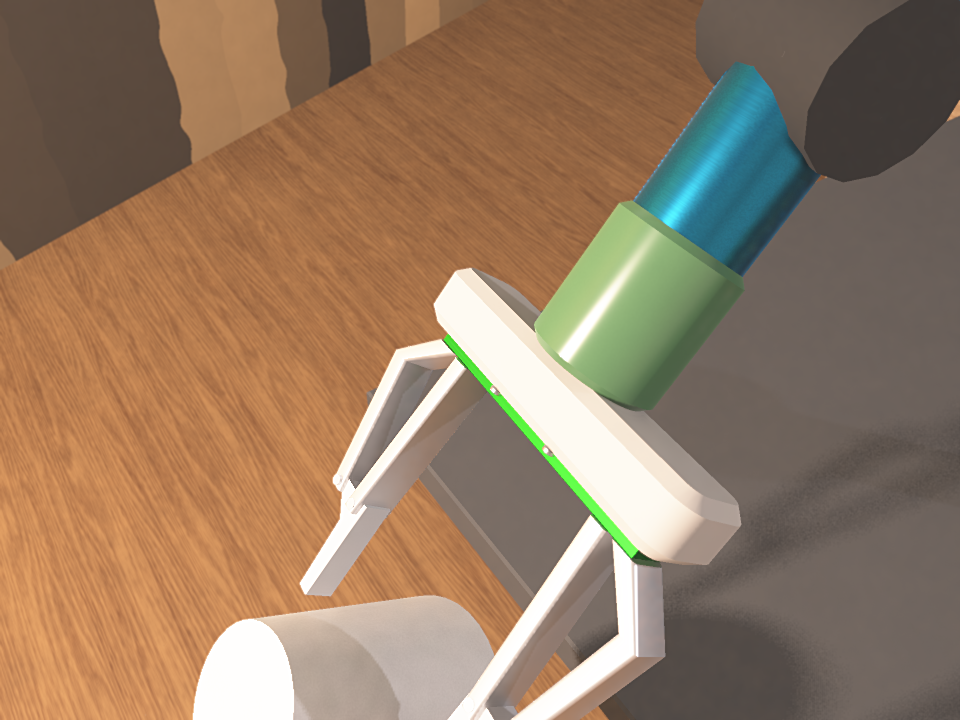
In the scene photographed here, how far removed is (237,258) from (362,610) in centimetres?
196.4

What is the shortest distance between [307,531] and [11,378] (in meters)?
0.81

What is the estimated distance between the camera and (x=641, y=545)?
0.805 feet

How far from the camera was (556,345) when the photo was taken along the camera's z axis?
27.4 cm

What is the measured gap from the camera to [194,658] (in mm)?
1420

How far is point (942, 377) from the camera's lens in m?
0.64

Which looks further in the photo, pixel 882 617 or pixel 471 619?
pixel 882 617

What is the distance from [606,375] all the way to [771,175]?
77 mm

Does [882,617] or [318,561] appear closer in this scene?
[318,561]

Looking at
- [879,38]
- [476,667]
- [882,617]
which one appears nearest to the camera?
[879,38]

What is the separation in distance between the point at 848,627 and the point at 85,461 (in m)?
1.58

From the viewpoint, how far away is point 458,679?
0.33 m

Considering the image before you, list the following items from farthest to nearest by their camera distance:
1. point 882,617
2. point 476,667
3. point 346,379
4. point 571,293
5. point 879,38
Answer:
point 346,379 > point 882,617 > point 476,667 > point 571,293 > point 879,38

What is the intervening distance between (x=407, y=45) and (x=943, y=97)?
9.941ft

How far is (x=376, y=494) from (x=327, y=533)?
1.30 m

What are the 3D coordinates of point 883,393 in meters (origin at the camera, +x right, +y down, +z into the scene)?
(0.296, 0.025, 0.627)

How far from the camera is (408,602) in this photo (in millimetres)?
360

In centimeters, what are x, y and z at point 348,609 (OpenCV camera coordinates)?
(-5.2, 9.9, 33.9)

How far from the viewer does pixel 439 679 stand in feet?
1.07

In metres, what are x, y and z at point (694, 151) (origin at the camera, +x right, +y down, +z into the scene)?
(0.065, -0.064, 0.260)

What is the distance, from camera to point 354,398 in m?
1.84

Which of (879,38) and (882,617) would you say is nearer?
(879,38)

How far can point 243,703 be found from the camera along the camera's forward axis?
30.4 cm
